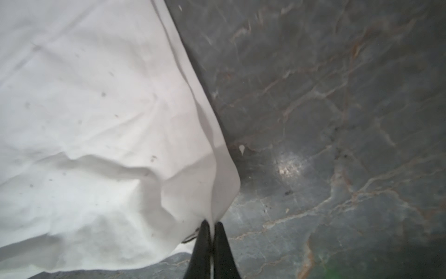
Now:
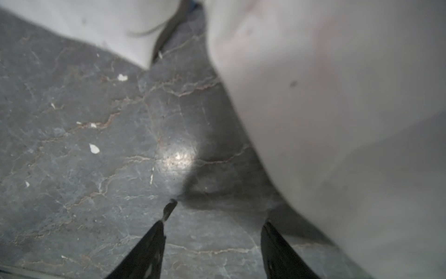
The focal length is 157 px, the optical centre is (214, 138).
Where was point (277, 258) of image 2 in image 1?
on the gripper
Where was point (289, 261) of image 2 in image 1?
on the gripper
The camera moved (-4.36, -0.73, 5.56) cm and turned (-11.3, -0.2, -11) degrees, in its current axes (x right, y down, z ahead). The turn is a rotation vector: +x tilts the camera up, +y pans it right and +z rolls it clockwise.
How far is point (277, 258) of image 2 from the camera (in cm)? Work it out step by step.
In image 1: it moves with the camera, so can't triangulate
Depth by eye ≈ 7.0 cm
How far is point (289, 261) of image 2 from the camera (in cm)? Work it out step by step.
In image 1: it moves with the camera, so can't triangulate
Depth by eye ≈ 6.2 cm
